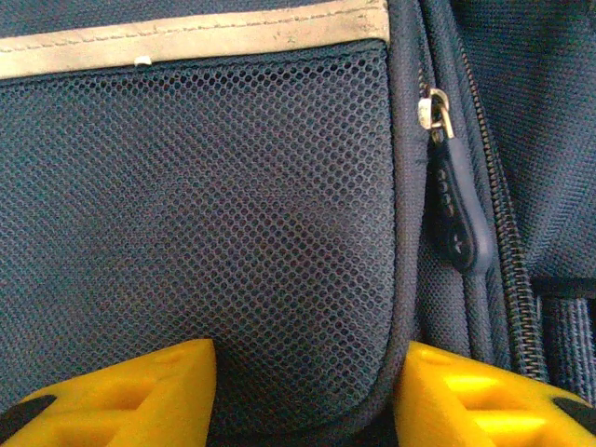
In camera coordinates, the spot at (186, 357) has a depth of 79 mm.
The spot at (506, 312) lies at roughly 98 mm from the camera.
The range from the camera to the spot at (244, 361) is 91 mm.
